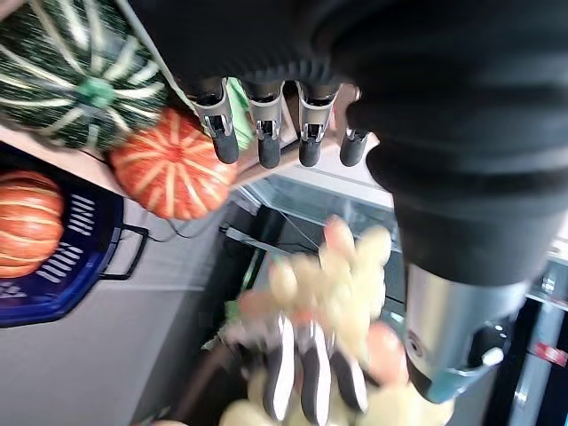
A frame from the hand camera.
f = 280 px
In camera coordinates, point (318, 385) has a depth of 13 centimetres.
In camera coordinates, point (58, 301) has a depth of 60 centimetres.
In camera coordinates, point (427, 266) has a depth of 7 centimetres.
